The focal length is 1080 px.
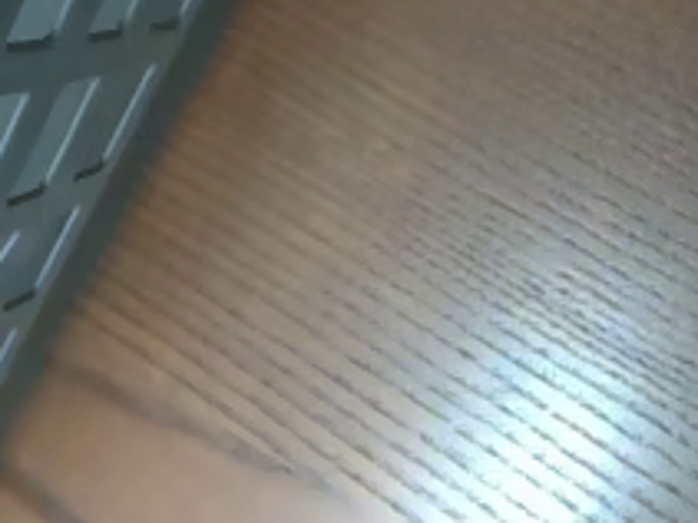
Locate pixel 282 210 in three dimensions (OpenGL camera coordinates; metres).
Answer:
(-0.016, 0.013, -0.274)

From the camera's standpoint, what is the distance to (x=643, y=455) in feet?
0.813

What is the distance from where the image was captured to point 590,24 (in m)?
0.235

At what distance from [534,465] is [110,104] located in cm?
12.8

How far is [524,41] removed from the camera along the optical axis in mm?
242

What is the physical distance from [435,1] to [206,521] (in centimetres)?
15.4

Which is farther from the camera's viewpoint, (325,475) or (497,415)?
(325,475)

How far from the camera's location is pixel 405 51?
9.98 inches

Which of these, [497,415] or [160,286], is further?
[160,286]

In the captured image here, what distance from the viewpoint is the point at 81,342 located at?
0.307 metres

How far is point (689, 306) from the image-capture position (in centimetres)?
23.7

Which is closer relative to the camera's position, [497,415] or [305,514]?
[497,415]

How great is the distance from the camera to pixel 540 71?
9.49 inches

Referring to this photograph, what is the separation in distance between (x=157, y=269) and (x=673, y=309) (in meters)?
0.135

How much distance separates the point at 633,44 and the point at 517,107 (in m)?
0.030

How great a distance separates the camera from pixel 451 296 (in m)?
0.260

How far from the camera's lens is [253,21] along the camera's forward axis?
0.878 ft

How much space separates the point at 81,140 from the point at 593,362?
12.4cm

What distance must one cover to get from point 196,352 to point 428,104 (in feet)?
0.306

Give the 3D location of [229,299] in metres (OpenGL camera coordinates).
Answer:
(-0.030, -0.010, -0.285)

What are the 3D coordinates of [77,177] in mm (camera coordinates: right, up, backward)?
(-58, 18, -245)
